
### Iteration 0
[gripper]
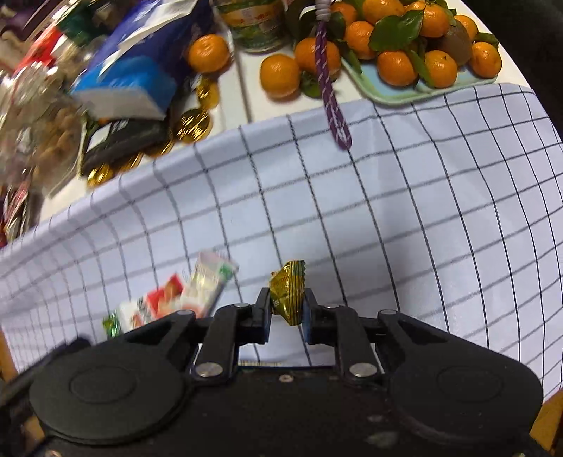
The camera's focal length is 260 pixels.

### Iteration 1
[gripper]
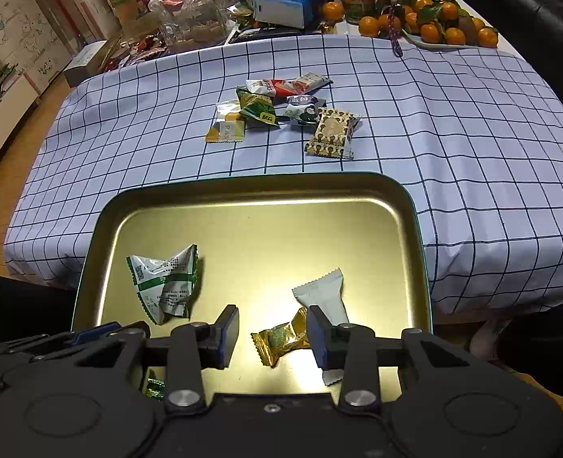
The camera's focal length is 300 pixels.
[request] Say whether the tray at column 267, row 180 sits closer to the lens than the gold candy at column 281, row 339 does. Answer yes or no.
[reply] No.
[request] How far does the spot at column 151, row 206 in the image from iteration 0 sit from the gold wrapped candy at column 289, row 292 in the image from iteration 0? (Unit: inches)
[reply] Around 6.5 inches.
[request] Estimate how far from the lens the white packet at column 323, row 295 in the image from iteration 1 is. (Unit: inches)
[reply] Around 8.6 inches.
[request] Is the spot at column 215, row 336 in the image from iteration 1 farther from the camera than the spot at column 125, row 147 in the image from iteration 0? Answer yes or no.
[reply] No.
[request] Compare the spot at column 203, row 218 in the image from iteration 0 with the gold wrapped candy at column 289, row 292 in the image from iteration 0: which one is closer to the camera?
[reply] The gold wrapped candy at column 289, row 292 in the image from iteration 0.
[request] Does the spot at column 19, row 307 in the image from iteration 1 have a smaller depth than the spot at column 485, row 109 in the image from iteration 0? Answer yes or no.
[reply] No.
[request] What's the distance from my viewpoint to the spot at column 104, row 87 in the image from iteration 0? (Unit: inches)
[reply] Around 6.5 inches.
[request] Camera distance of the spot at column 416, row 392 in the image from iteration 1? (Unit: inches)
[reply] Around 2.1 inches.
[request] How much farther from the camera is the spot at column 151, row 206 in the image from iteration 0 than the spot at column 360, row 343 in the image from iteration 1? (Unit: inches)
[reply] 5.6 inches.
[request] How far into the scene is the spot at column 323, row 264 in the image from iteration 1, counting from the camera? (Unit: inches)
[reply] Around 9.7 inches.
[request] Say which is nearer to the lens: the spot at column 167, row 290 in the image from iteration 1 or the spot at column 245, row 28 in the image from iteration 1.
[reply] The spot at column 167, row 290 in the image from iteration 1.
